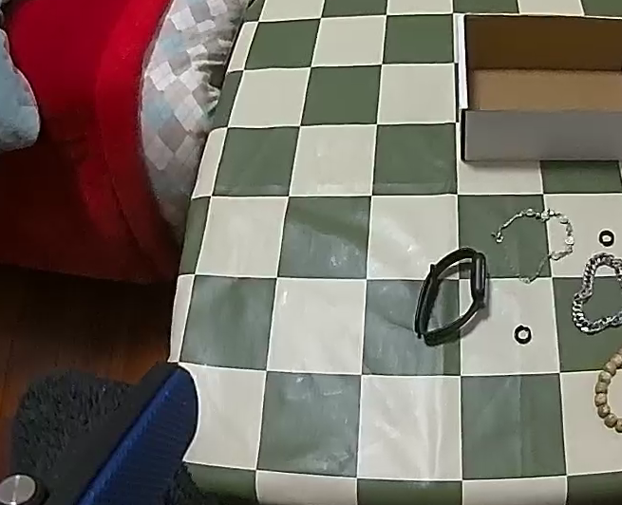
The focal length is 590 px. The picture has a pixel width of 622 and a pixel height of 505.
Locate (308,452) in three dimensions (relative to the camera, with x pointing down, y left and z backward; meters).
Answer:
(0.152, 0.007, -0.428)

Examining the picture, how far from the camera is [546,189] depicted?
1.585ft

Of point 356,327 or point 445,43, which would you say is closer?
point 356,327

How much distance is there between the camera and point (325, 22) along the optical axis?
0.634m

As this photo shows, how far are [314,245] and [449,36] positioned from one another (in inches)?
11.08

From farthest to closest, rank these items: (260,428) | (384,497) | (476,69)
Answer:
(476,69) → (260,428) → (384,497)

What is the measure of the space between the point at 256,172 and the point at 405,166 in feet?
0.463

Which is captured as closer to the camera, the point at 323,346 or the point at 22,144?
the point at 323,346

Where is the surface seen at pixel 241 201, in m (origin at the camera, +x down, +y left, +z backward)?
(-0.046, 0.065, -0.542)

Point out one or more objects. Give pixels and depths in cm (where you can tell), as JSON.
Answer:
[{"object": "black wristband", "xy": [448, 295], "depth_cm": 46.1}, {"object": "thin silver chain", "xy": [535, 226]}, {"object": "silver chain bracelet", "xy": [603, 295]}, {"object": "green-and-white checkered table", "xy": [323, 157], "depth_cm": 54.6}, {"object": "open white cardboard box", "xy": [560, 87], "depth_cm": 52.8}]

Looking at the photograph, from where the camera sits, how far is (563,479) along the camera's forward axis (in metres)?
0.375

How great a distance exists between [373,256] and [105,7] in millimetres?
465

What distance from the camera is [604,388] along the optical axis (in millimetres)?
394

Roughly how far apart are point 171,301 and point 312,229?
22.39 inches

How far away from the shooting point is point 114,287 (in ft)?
3.445

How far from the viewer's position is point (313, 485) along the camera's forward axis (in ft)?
1.362

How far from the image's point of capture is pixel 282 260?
506 mm

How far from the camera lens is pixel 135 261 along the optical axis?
773mm
